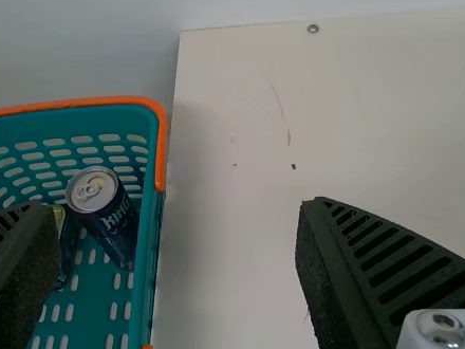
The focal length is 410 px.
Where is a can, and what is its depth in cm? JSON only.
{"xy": [97, 200], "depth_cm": 40.3}
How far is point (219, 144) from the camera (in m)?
0.436
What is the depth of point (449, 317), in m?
0.068
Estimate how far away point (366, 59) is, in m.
0.471
